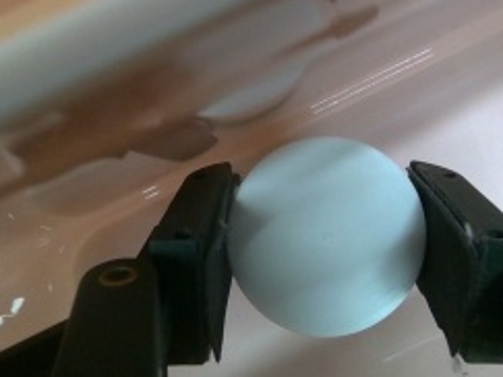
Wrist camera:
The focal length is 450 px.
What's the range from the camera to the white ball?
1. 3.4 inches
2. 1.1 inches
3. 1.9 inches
1.

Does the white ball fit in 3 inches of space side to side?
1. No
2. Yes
2.

